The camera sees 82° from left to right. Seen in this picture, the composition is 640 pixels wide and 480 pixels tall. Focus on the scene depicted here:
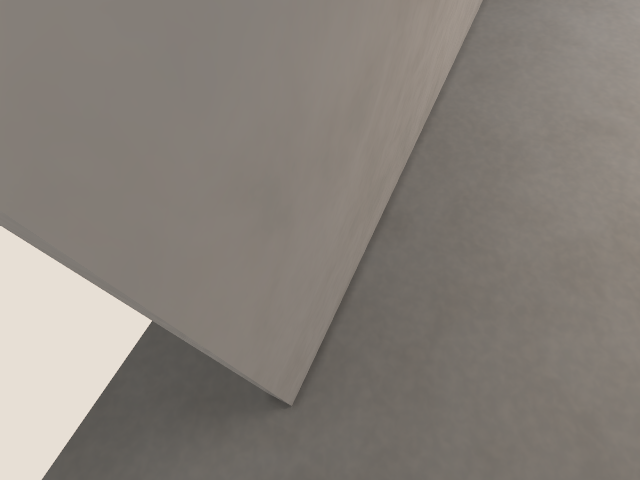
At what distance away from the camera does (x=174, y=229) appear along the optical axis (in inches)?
14.53

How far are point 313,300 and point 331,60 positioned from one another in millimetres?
725

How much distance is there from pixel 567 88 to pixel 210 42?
2.696 metres

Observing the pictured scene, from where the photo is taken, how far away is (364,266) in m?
1.794

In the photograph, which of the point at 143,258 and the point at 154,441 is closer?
the point at 143,258

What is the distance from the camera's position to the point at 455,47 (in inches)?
87.56

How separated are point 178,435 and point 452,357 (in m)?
1.177

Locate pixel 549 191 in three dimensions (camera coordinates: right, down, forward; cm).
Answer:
(121.8, -25.7, 194.9)

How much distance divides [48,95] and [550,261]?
200.6cm

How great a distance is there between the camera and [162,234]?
0.355 m

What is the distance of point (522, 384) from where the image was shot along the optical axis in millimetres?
1511

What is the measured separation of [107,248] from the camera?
29.8 centimetres

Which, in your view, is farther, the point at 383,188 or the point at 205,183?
the point at 383,188

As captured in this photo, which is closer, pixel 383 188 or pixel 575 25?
pixel 383 188

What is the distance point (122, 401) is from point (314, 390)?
2.667 ft

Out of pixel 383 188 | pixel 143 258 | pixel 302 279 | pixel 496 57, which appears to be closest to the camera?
pixel 143 258

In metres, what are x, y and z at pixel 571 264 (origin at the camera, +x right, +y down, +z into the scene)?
(1.197, 0.117, 1.749)

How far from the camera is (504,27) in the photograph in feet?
8.608

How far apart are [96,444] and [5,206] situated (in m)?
1.680

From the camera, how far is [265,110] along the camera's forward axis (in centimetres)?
44.6

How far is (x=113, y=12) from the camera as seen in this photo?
0.759 ft

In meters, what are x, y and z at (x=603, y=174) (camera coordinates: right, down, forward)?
(1.531, -0.354, 1.985)

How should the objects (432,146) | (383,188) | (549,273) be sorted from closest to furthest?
(383,188), (549,273), (432,146)
